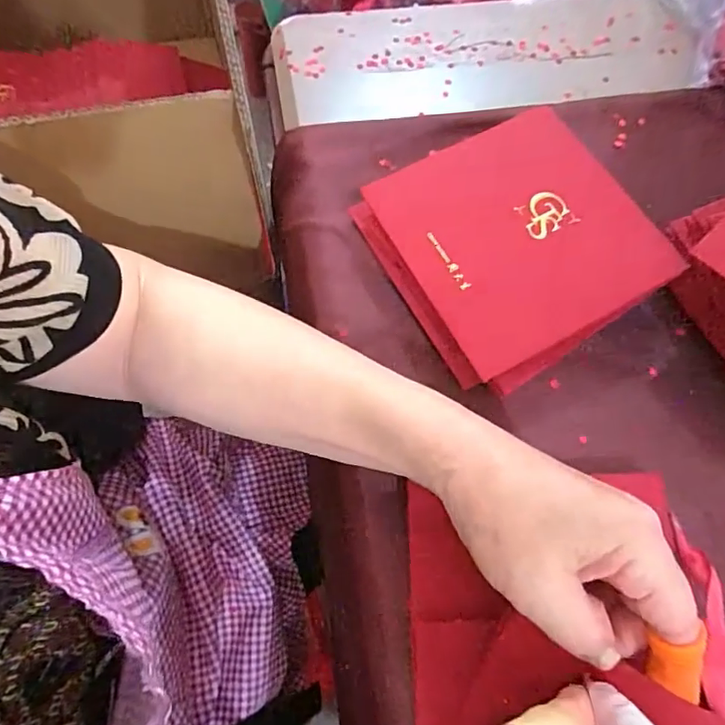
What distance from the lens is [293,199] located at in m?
0.364

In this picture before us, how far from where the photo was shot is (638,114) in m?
0.390

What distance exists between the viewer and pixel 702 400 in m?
0.320

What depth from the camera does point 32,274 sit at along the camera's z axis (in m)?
0.226

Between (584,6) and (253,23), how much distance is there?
101.7 centimetres

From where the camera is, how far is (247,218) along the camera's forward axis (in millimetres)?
415

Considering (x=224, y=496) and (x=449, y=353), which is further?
(x=224, y=496)

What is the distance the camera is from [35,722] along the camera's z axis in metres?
0.249

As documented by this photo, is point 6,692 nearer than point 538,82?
Yes

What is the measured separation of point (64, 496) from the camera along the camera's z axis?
0.855ft

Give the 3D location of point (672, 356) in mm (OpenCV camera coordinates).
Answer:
(191, -4, 326)

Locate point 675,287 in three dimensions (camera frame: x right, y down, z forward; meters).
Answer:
(0.194, -0.046, 0.327)

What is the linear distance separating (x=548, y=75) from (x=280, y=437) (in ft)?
1.151

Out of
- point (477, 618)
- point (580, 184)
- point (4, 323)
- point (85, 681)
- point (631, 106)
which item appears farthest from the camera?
point (631, 106)

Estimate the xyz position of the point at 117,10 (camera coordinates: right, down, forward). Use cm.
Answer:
(-42.2, -60.8, 91.3)

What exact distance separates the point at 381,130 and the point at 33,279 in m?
0.253

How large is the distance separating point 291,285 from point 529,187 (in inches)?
6.39

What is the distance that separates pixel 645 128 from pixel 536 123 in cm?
10.9

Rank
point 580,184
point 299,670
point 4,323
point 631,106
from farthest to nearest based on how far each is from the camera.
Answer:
point 299,670, point 631,106, point 580,184, point 4,323

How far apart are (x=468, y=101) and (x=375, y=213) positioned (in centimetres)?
14.9

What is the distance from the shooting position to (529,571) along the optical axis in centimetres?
19.8

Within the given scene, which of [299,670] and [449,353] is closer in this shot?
[449,353]

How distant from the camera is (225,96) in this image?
32.2 cm
